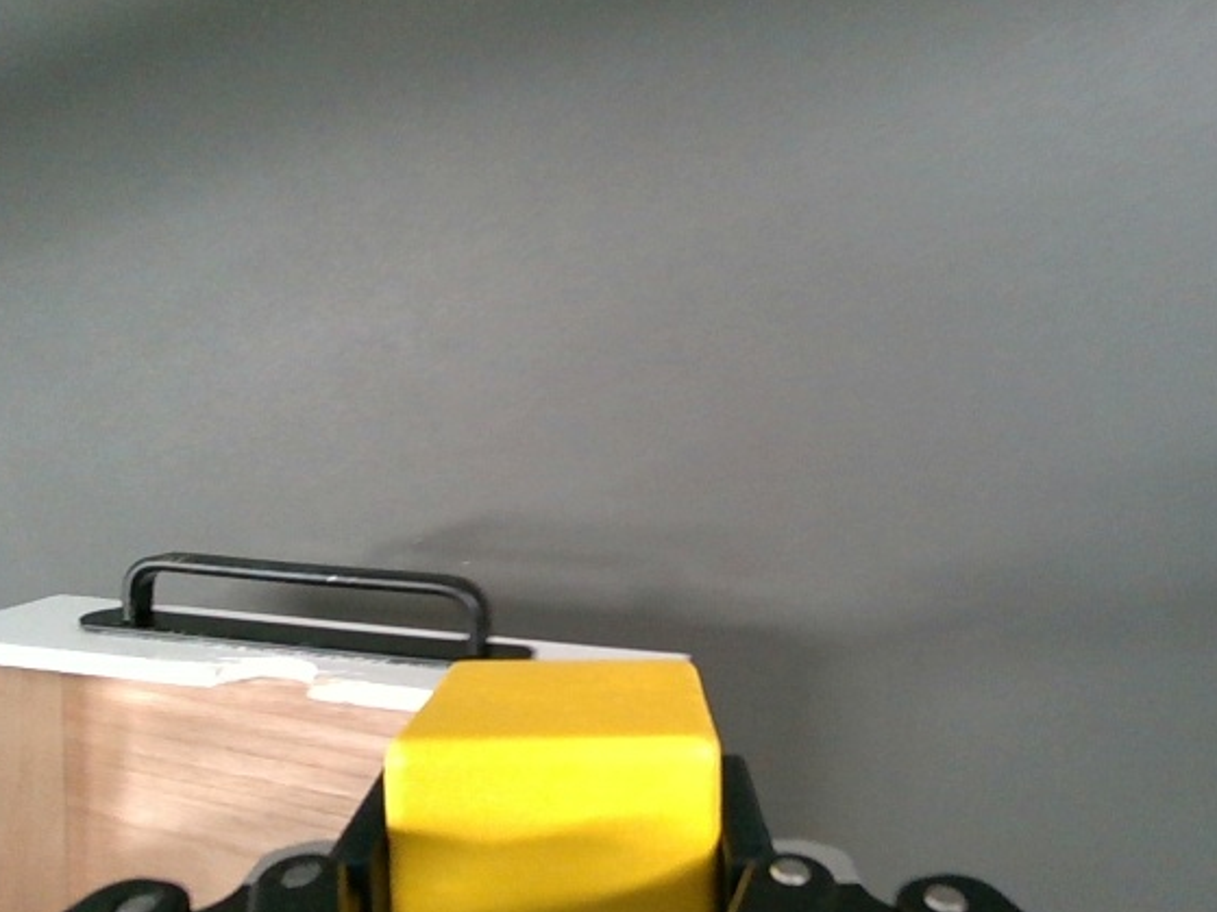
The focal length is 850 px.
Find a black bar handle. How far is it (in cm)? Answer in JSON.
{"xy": [136, 606], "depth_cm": 36.3}
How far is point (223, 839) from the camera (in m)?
0.41
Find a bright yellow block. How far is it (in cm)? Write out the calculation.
Location: (551, 786)
Edges: (390, 846), (717, 846)
Span in pixels = 717 − 390 = 327 px
Real span ≈ 5.0 cm
Depth = focal length × real span / span in pixels = 850 × 5.0 / 327 = 13.0 cm
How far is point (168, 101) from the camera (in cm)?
47.0
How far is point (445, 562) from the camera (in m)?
0.49
